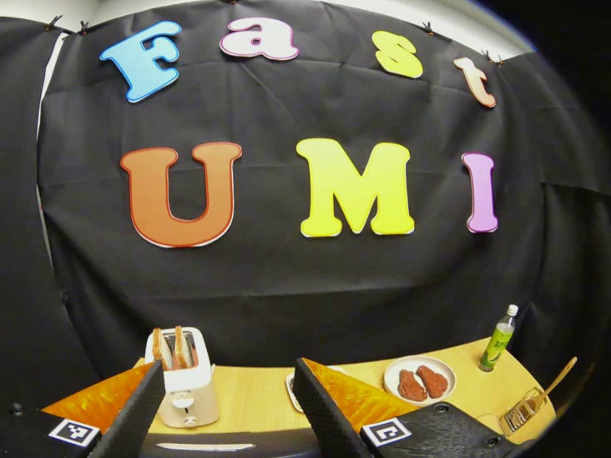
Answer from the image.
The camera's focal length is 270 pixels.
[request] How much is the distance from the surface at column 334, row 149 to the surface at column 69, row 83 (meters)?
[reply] 0.829m
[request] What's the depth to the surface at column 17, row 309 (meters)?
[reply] 0.339m
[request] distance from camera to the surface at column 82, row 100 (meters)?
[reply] 0.479m
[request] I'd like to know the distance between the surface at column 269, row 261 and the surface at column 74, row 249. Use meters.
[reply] 0.536m
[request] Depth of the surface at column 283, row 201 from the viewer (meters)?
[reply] 0.637m
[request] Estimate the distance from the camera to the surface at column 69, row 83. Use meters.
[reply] 0.448m
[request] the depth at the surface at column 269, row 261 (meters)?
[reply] 0.633m
